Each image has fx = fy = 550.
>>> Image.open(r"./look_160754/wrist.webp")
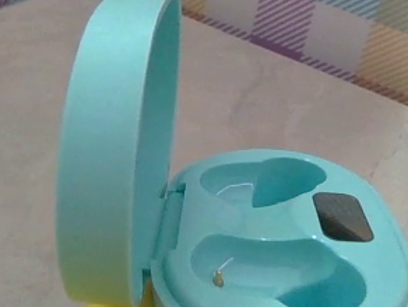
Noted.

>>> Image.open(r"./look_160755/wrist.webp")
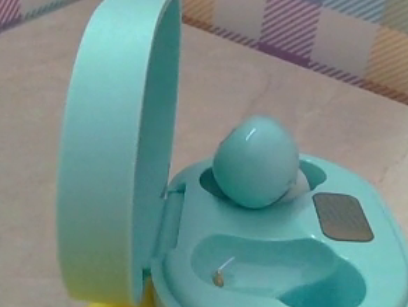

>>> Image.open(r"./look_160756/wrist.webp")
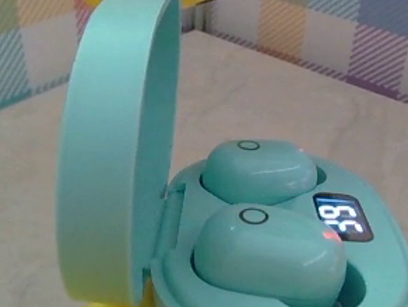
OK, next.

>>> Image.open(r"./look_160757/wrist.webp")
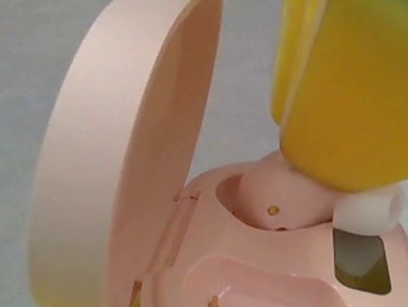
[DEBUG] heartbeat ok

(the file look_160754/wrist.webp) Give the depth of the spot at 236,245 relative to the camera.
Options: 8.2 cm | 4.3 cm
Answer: 8.2 cm
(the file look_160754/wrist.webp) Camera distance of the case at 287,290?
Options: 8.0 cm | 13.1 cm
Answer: 8.0 cm
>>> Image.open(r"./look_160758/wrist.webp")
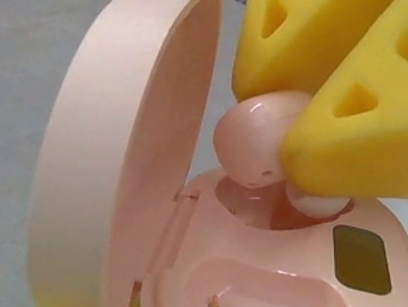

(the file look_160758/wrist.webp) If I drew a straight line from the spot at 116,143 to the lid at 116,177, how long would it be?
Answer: 0.4 cm
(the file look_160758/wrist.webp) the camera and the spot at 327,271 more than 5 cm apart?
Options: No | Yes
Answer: Yes
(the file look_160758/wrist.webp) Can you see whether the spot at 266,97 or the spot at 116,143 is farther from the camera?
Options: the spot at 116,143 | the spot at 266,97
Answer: the spot at 266,97
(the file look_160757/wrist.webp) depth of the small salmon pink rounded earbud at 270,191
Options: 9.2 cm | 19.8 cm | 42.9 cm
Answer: 9.2 cm
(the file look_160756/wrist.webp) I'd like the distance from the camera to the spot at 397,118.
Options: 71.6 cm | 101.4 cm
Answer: 71.6 cm
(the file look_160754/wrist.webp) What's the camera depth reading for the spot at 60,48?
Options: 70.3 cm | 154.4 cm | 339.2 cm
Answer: 70.3 cm
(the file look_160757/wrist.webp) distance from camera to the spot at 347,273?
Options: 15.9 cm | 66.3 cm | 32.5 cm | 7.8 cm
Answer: 7.8 cm
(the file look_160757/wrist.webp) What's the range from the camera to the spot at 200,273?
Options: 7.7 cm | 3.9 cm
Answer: 7.7 cm
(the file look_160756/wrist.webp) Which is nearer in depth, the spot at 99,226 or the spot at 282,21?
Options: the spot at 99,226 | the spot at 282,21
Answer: the spot at 99,226
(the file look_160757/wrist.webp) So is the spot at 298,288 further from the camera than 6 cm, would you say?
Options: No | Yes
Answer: Yes
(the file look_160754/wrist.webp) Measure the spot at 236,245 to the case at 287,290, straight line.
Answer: 1.0 cm
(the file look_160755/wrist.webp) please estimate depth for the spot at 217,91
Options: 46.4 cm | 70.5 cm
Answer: 70.5 cm
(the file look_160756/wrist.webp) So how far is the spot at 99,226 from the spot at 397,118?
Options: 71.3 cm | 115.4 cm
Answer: 71.3 cm
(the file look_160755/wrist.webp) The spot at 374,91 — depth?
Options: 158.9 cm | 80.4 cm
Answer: 80.4 cm
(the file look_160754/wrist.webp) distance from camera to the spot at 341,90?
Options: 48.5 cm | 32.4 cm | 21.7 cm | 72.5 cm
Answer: 72.5 cm
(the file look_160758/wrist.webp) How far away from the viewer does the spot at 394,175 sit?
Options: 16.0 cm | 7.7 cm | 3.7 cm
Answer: 7.7 cm
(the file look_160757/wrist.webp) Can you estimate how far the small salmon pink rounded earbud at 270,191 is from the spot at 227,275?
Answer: 1.9 cm
